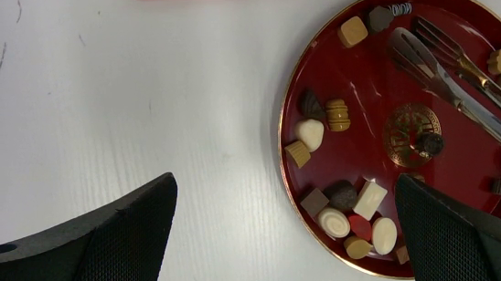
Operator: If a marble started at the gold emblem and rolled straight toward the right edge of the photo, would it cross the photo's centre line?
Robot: No.
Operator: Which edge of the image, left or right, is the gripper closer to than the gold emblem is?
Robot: Left.
